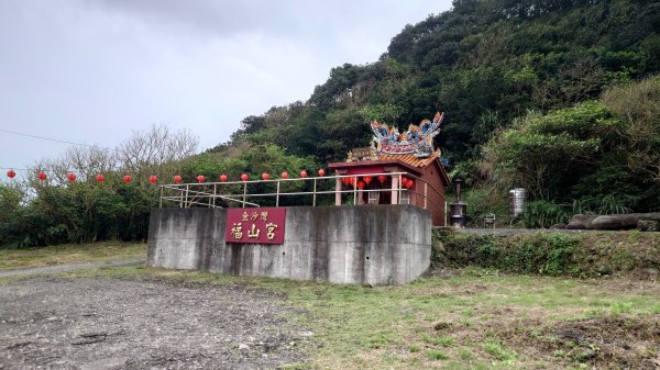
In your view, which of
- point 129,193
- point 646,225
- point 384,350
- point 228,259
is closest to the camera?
point 384,350

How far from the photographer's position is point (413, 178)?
13.1 metres

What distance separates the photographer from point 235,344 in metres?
5.61

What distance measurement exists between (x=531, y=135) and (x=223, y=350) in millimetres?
14319

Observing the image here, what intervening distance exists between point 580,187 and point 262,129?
34.9m

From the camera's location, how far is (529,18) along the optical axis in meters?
38.2

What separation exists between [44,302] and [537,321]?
29.5ft

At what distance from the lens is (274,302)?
882cm

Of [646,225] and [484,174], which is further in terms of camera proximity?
[484,174]

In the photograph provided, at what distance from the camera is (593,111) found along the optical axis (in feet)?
51.5

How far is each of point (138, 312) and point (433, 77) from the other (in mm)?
30503

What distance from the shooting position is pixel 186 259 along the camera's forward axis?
1420cm

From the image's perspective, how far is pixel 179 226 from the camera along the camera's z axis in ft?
47.5

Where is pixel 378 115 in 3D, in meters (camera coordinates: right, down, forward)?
(3.53, -5.00, 31.77)

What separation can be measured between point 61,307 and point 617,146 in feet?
56.2

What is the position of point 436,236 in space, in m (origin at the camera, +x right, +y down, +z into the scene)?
(3.04, 1.48, 12.59)

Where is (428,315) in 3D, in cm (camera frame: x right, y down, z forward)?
(155, 206, 694)

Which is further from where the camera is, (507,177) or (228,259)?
(507,177)

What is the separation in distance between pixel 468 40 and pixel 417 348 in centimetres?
3560

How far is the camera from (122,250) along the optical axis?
20.8 meters

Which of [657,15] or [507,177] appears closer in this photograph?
[507,177]

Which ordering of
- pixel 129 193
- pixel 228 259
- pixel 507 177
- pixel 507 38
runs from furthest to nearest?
pixel 507 38 → pixel 129 193 → pixel 507 177 → pixel 228 259

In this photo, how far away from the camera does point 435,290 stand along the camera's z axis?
947cm
